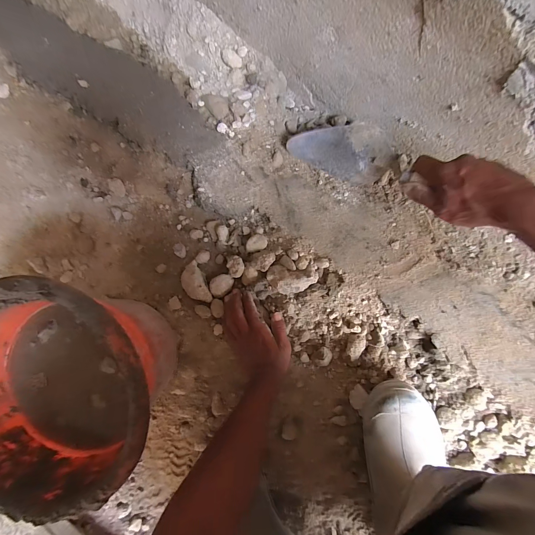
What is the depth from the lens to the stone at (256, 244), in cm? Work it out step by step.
Edges: (245, 243), (268, 243)
Real span across the line of sight ~ 3.7 cm
Span in the image = 268 - 245 = 23 px
Focal length ~ 270 px
Distance from the camera = focal length * real span / span in the image = 270 * 3.7 / 23 = 43.4 cm
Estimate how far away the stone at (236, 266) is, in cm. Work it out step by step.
Edges: (235, 255), (235, 278)
Real span across the line of sight ~ 4.0 cm
Span in the image = 278 - 255 = 23 px
Distance from the camera = focal length * real span / span in the image = 270 * 4.0 / 23 = 47.0 cm
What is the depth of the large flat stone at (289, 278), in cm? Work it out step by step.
Edges: (266, 276), (318, 279)
Real span across the line of sight ~ 8.4 cm
Span in the image = sqrt((318 - 266)**2 + (279 - 276)**2) = 52 px
Distance from the camera = focal length * real span / span in the image = 270 * 8.4 / 52 = 43.6 cm
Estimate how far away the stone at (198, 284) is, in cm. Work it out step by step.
Edges: (193, 260), (208, 303)
Real span across the line of sight ~ 8.0 cm
Span in the image = sqrt((208 - 193)**2 + (303 - 260)**2) = 46 px
Distance from the camera = focal length * real span / span in the image = 270 * 8.0 / 46 = 47.0 cm
